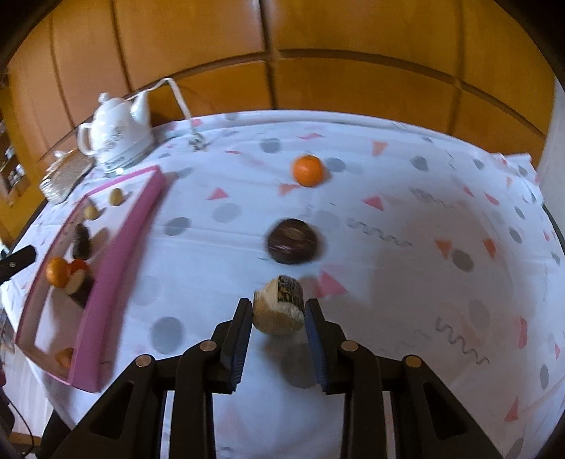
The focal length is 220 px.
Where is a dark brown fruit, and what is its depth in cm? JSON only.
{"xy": [293, 243], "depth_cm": 17.0}
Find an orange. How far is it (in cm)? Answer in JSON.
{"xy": [309, 169], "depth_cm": 23.4}
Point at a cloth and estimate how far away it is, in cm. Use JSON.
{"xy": [440, 263], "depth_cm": 16.6}
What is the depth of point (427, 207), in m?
0.219
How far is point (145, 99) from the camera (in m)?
0.319
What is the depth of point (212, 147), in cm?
34.3
